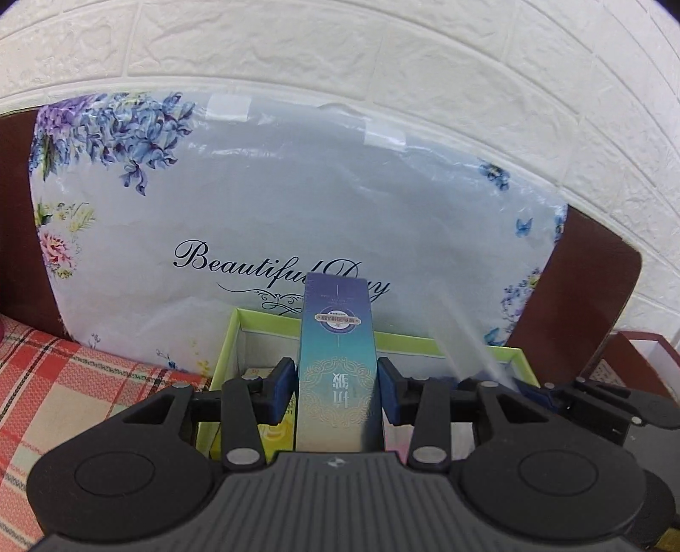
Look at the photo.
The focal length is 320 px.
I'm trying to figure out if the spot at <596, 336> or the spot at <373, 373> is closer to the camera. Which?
the spot at <373, 373>
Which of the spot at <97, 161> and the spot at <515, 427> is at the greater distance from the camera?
the spot at <97, 161>
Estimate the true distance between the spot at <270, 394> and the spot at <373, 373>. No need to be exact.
approx. 2 in
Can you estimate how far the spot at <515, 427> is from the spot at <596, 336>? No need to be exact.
approx. 16 in
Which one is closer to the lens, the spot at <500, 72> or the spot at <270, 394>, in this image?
the spot at <270, 394>
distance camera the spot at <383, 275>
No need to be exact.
approx. 10 in
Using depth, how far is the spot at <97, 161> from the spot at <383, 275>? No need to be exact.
approx. 10 in
